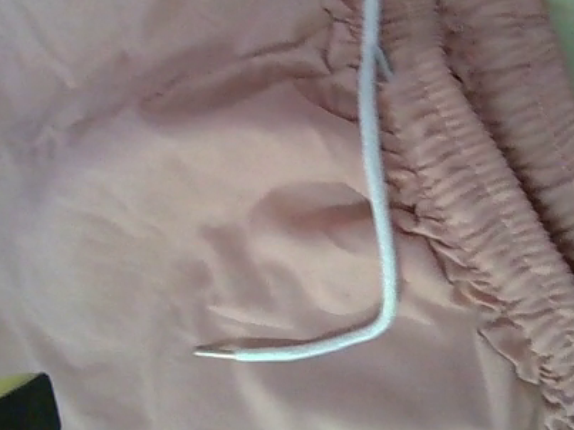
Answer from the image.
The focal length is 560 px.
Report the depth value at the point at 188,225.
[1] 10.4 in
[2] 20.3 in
1
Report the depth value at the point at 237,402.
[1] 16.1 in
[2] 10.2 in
2
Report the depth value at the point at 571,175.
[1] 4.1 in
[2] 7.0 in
2
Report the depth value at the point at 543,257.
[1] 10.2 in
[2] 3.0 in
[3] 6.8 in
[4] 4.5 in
3
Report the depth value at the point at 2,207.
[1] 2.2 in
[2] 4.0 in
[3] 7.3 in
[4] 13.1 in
4
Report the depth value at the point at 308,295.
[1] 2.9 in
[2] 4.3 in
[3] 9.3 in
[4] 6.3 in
3
